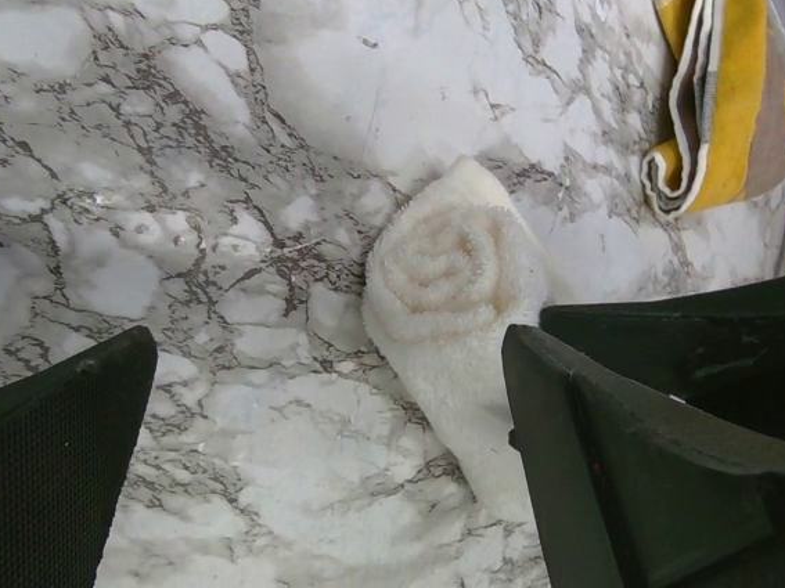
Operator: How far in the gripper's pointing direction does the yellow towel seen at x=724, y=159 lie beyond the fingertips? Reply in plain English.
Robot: The approach depth from the fingertips to the yellow towel seen at x=724, y=159 is about 21.7 centimeters.
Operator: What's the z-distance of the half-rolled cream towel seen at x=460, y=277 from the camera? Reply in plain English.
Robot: The half-rolled cream towel seen at x=460, y=277 sits 23.1 centimeters from the camera.
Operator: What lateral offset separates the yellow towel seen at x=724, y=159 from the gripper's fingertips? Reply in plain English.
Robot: The sideways correction needed to align the end effector with the yellow towel seen at x=724, y=159 is 24.9 centimeters right.
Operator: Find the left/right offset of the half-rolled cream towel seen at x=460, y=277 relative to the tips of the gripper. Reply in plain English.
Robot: In the left-right direction, the half-rolled cream towel seen at x=460, y=277 is displaced from the claw by 4.7 centimeters right.
